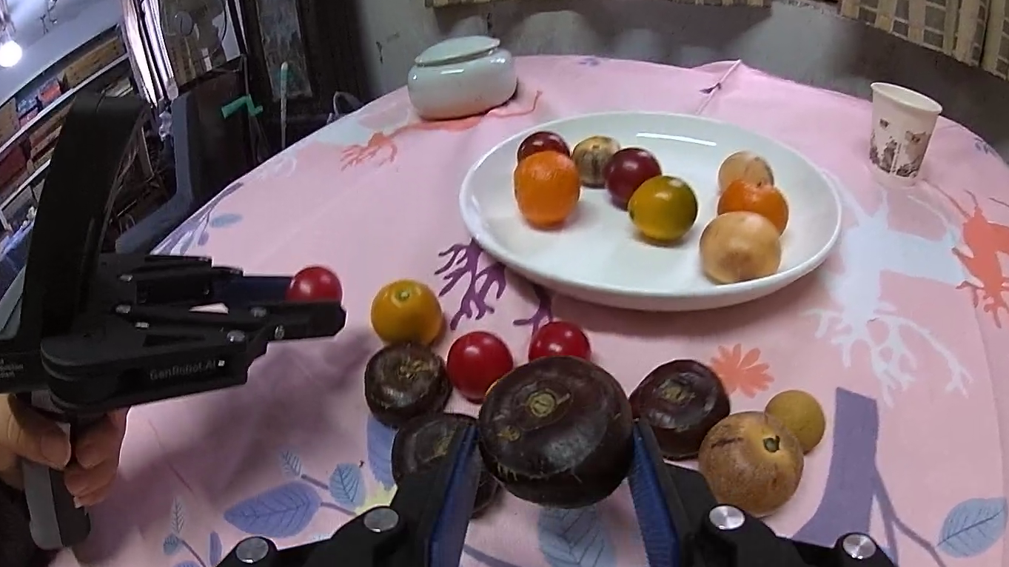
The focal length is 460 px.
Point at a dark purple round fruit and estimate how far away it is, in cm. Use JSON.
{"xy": [557, 431], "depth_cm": 10.3}
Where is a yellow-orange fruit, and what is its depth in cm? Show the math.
Position in the image: (405, 312)
Endpoints: (406, 341), (410, 279)
Size in the image = sqrt((410 - 406)^2 + (341 - 279)^2) = 62 px
True size ≈ 3.1 cm
Distance from the camera = focal length * true size / size in the image = 460 * 3.1 / 62 = 23.0 cm
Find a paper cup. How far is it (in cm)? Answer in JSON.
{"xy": [904, 142], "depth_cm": 28.6}
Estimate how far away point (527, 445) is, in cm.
10.5
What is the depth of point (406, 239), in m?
0.311
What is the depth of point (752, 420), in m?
0.150
